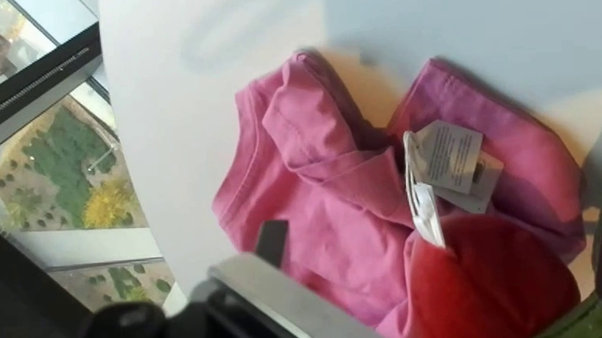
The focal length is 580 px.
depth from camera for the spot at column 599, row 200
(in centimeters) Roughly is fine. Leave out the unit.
30
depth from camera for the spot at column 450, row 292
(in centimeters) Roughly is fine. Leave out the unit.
24
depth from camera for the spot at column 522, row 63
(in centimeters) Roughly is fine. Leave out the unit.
27
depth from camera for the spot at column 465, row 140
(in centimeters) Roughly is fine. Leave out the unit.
29
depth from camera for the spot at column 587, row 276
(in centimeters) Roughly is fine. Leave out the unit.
31
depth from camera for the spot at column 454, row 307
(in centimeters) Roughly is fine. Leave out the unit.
24
